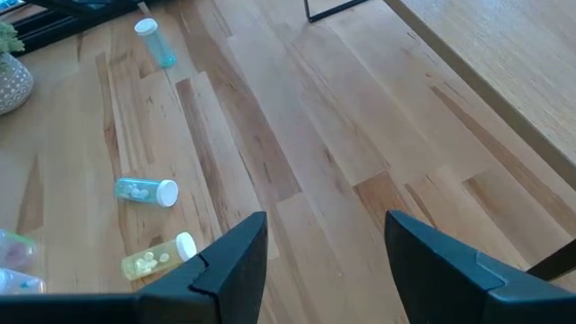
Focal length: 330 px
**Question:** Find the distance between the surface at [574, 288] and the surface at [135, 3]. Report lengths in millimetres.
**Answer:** About 679 millimetres.

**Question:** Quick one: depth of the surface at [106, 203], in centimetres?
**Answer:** About 37.0 centimetres.

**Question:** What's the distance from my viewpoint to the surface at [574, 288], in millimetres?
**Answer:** About 244 millimetres.

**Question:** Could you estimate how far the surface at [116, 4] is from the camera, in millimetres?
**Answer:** About 561 millimetres.

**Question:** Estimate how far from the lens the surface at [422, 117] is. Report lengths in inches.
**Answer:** About 13.8 inches.

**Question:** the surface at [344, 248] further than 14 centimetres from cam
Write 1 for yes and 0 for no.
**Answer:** 1

